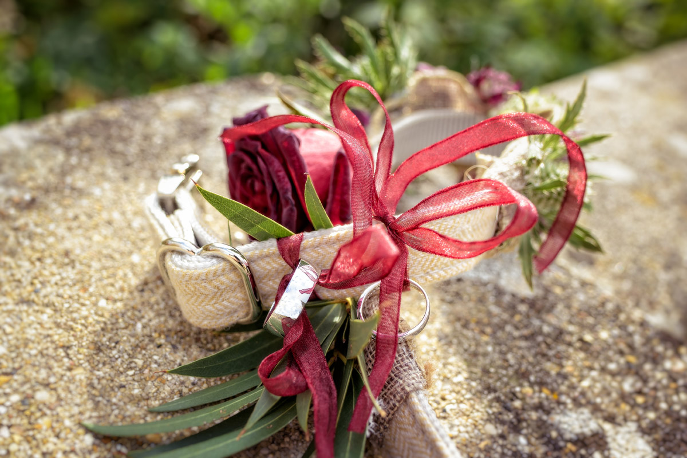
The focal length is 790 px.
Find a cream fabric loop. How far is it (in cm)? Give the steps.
Pixel: (267, 265)
Endpoints: (173, 284), (492, 232)
Apparent size = sqrt((492 - 173)^2 + (284 - 232)^2) = 323 px
Actual size ≈ 9.7 cm
Depth = focal length * actual size / apparent size = 790 * 9.7 / 323 = 23.7 cm
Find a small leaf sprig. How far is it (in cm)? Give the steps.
Pixel: (552, 173)
Endpoints: (531, 286), (552, 99)
Apparent size = sqrt((552 - 531)^2 + (286 - 99)^2) = 188 px
Actual size ≈ 6.5 cm
Depth = focal length * actual size / apparent size = 790 * 6.5 / 188 = 27.3 cm
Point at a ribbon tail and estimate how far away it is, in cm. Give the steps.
Pixel: (382, 338)
Endpoints: (362, 432), (405, 244)
Apparent size = sqrt((405 - 362)^2 + (432 - 244)^2) = 193 px
Actual size ≈ 5.4 cm
Depth = focal length * actual size / apparent size = 790 * 5.4 / 193 = 22.1 cm
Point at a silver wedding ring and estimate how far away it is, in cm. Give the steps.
Pixel: (292, 299)
Endpoints: (272, 333), (312, 265)
Apparent size = sqrt((312 - 272)^2 + (333 - 265)^2) = 79 px
Actual size ≈ 2.2 cm
Depth = focal length * actual size / apparent size = 790 * 2.2 / 79 = 22.0 cm
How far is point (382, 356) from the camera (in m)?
0.220
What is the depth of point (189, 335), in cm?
26.0
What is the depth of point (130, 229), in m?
0.302
